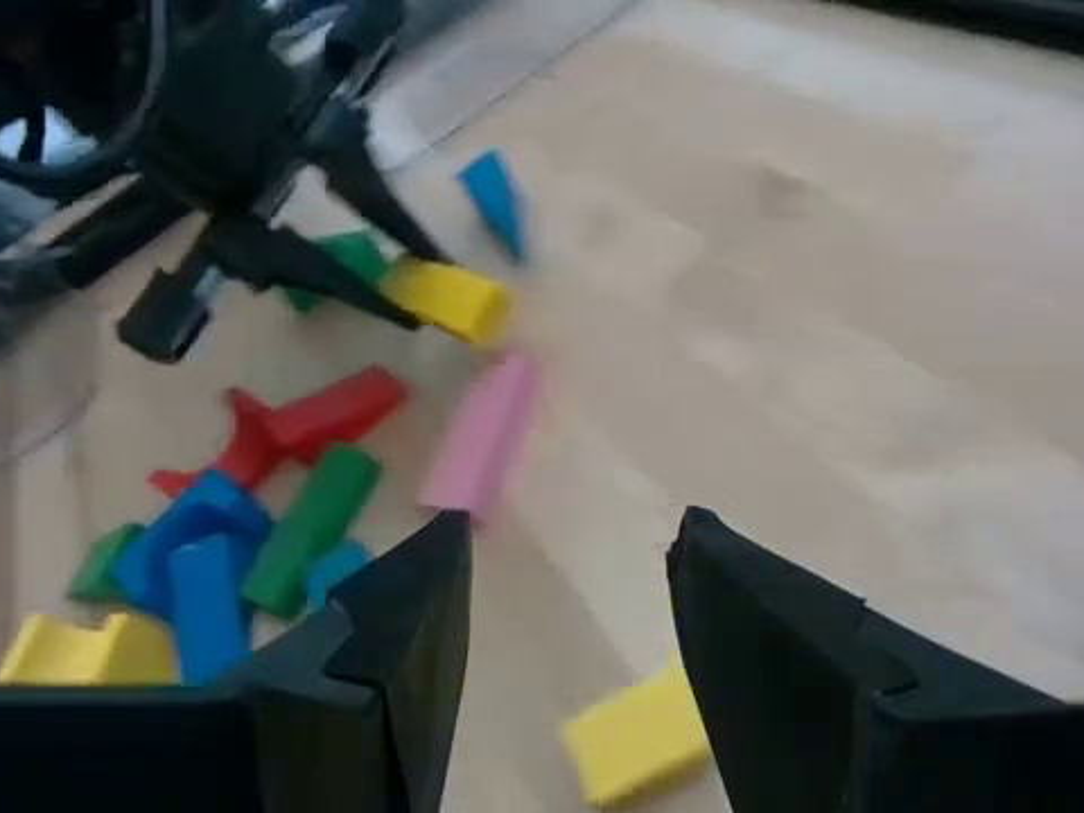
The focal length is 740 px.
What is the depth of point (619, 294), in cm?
32.6
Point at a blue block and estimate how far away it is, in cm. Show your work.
Location: (488, 181)
Endpoints: (476, 160), (525, 242)
Size in pixels = √((525 − 476)² + (242 − 160)²) = 96 px
Real size ≈ 5.0 cm
Distance = focal length × real size / size in pixels = 740 × 5.0 / 96 = 38.5 cm
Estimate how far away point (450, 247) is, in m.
0.399
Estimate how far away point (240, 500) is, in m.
0.308
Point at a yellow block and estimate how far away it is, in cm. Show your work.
Location: (62, 653)
Endpoints: (12, 648), (172, 648)
Size in pixels = 172 − 12 = 160 px
Real size ≈ 6.6 cm
Distance = focal length × real size / size in pixels = 740 × 6.6 / 160 = 30.5 cm
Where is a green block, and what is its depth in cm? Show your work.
Location: (312, 527)
Endpoints: (262, 609), (358, 450)
Size in pixels = √((358 − 262)² + (609 − 450)²) = 186 px
Real size ≈ 7.4 cm
Distance = focal length × real size / size in pixels = 740 × 7.4 / 186 = 29.4 cm
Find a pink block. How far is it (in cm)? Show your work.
Location: (493, 414)
Endpoints: (452, 420), (516, 448)
Size in pixels = √((516 − 452)² + (448 − 420)²) = 70 px
Real size ≈ 2.9 cm
Distance = focal length × real size / size in pixels = 740 × 2.9 / 70 = 30.7 cm
